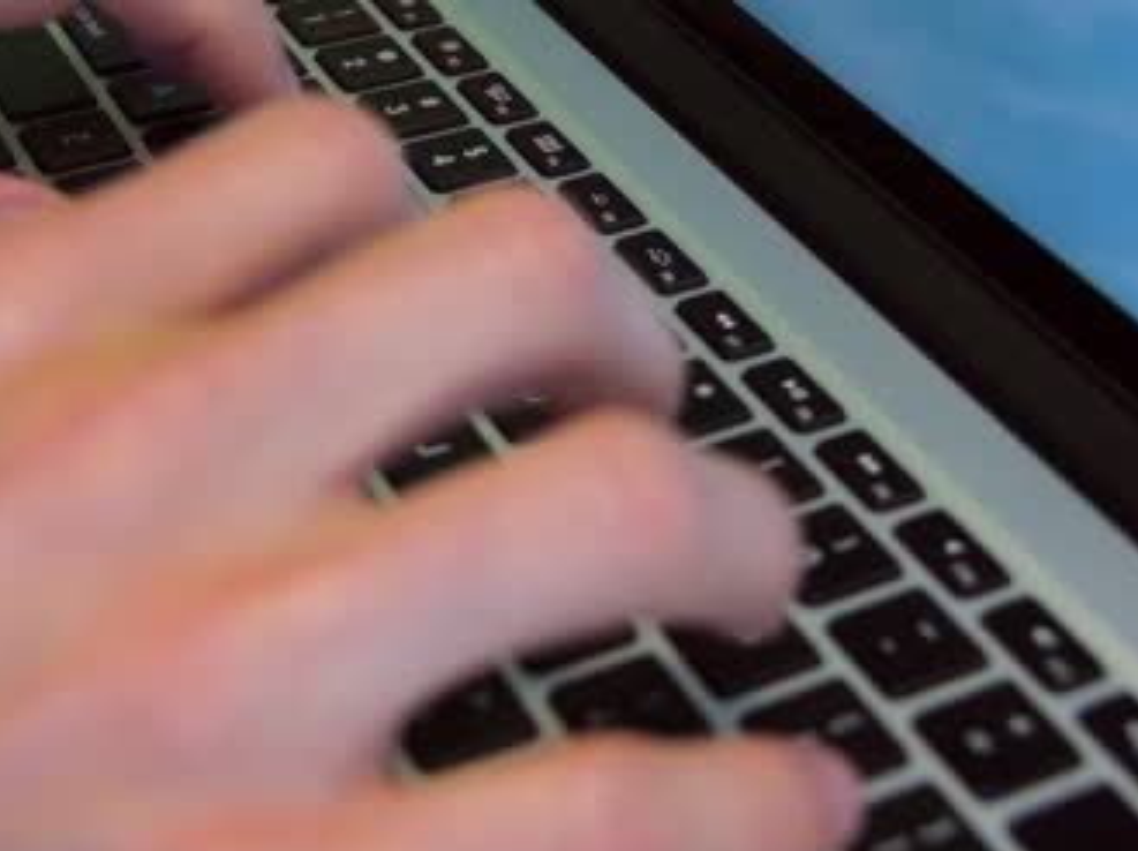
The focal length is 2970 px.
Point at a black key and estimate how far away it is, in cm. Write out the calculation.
Pixel: (997, 742)
Edges: (918, 721), (1077, 762)
Span in the image = sqrt((1077 - 918)^2 + (762 - 721)^2) = 164 px
Real span: about 2.0 cm
Depth = focal length * real span / span in the image = 2970 * 2.0 / 164 = 36.2 cm
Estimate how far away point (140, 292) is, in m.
0.354
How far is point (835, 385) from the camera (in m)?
0.425
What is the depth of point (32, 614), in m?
0.325
